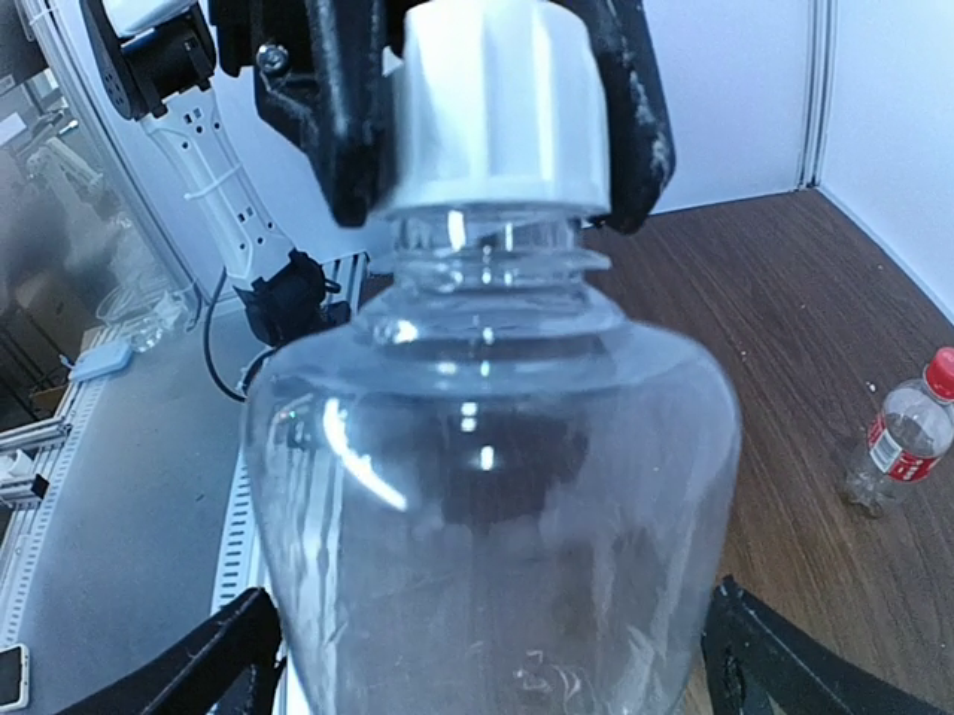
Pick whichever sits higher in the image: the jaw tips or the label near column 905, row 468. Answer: The label near column 905, row 468 is higher in the image.
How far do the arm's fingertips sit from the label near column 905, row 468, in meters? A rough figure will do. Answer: Estimated at 0.34m.
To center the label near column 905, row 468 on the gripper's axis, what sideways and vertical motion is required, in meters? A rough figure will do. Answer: To line the gripper up with the label near column 905, row 468 in its own frame, it should move 0.29m right and 0.09m down.
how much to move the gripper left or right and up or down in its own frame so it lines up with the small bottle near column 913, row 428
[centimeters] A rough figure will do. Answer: It's 28cm right and 6cm down in the gripper's frame.
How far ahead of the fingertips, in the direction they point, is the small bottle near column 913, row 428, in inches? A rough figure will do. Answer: That'd be 6in.
